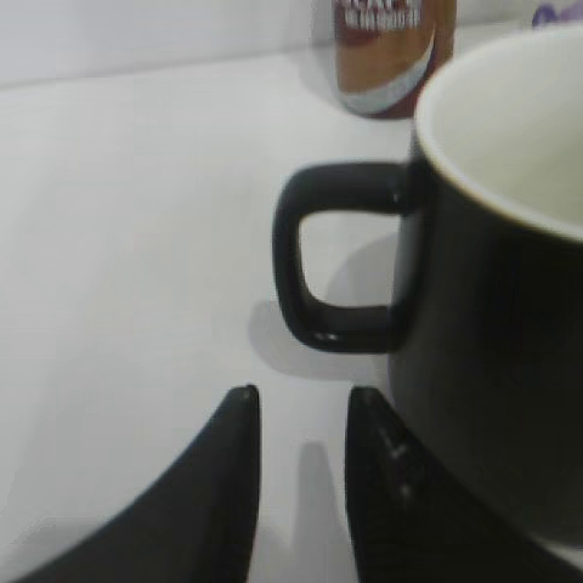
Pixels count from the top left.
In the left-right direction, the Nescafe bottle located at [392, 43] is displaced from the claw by 4 centimetres right.
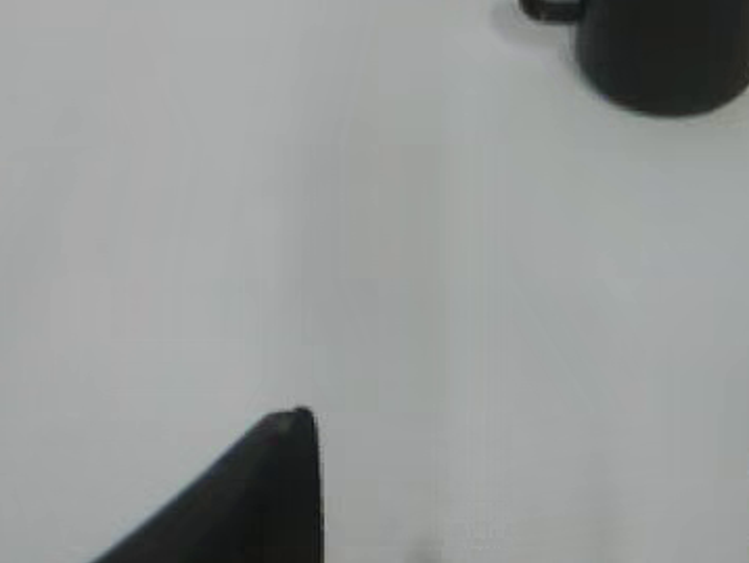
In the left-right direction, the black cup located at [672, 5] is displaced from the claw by 6 centimetres right.
